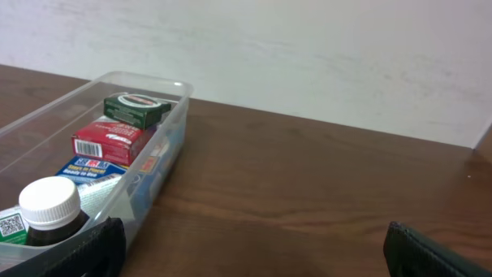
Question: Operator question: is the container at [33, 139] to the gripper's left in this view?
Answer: yes

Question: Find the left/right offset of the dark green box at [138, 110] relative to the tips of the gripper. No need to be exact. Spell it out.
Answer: left by fifteen centimetres

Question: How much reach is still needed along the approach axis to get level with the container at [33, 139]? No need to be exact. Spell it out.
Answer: seventeen centimetres

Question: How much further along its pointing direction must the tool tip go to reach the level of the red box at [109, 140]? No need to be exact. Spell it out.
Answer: twenty-one centimetres

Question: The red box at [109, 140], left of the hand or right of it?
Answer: left

